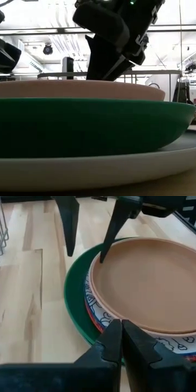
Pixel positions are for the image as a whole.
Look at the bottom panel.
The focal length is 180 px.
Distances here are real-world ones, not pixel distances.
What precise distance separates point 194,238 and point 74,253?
0.283 metres

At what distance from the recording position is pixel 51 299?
0.289m

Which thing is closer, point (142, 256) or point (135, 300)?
point (135, 300)

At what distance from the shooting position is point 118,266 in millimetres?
287

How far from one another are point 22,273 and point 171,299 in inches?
10.37

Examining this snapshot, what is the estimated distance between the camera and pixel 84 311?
233 millimetres

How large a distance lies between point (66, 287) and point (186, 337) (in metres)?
0.166

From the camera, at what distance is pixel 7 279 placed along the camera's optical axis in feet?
1.059

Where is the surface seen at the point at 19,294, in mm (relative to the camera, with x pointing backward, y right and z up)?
(-298, -130, 0)

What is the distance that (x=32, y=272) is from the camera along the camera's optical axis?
0.335 metres

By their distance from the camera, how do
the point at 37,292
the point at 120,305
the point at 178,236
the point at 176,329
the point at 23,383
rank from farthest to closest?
the point at 178,236 → the point at 37,292 → the point at 120,305 → the point at 176,329 → the point at 23,383

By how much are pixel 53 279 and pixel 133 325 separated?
254 mm

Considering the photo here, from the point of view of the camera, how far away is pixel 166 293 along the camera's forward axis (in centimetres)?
26.0

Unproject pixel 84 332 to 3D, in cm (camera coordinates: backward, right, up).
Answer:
(-20.0, -1.5, -4.3)

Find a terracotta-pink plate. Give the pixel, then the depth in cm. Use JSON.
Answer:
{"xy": [161, 285], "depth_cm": 26.9}

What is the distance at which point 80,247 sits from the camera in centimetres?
38.8

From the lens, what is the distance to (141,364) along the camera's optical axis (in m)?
0.065

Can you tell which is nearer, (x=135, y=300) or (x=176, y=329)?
(x=176, y=329)
